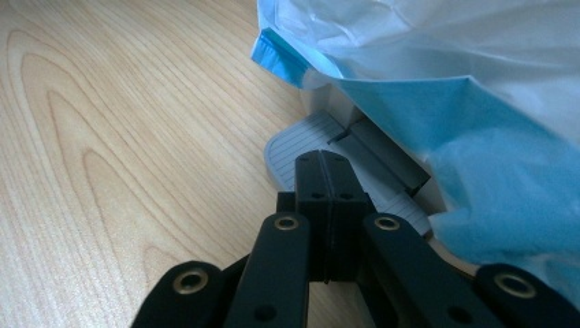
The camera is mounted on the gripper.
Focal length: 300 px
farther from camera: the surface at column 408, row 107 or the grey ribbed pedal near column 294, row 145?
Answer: grey ribbed pedal near column 294, row 145
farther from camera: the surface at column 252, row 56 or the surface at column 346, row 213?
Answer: surface at column 252, row 56
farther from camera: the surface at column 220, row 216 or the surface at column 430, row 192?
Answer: surface at column 220, row 216
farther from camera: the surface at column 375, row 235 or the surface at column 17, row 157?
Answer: surface at column 17, row 157
